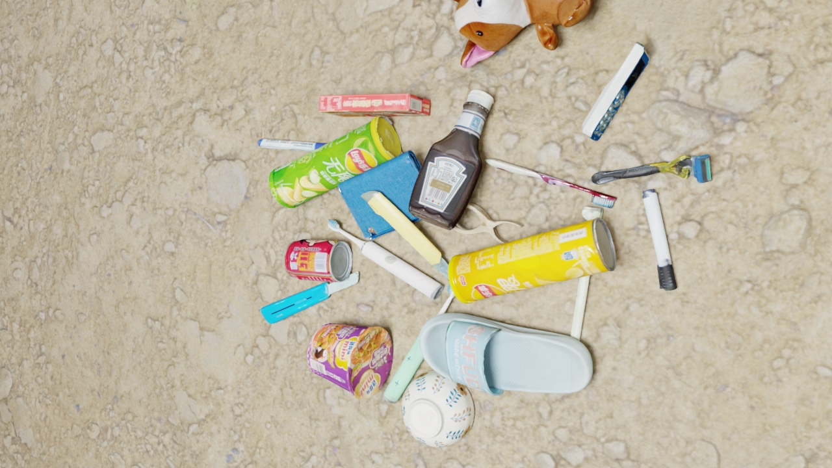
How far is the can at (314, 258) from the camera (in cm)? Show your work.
Edge pixels: (284, 259), (352, 261)
True size across the view ≈ 10.9 cm
Apparent size = √((352 − 284)² + (261 − 259)²) = 68 px
Focal length ≈ 600 px
Distance = focal length × true size ÷ apparent size = 600 × 10.9 ÷ 68 = 96.2 cm
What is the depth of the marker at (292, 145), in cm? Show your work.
Edge pixels: (257, 142), (321, 146)
True size across the view ≈ 10.6 cm
Apparent size = √((321 − 257)² + (146 − 142)²) = 64 px
Distance = focal length × true size ÷ apparent size = 600 × 10.6 ÷ 64 = 99.4 cm
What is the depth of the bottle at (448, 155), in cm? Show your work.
Edge pixels: (481, 91), (430, 223)
True size across the view ≈ 19.8 cm
Apparent size = √((481 − 430)² + (223 − 91)²) = 142 px
Distance = focal length × true size ÷ apparent size = 600 × 19.8 ÷ 142 = 83.7 cm
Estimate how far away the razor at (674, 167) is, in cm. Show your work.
Edge pixels: (594, 173), (711, 172)
True size across the view ≈ 14.9 cm
Apparent size = √((711 − 594)² + (173 − 172)²) = 117 px
Distance = focal length × true size ÷ apparent size = 600 × 14.9 ÷ 117 = 76.4 cm
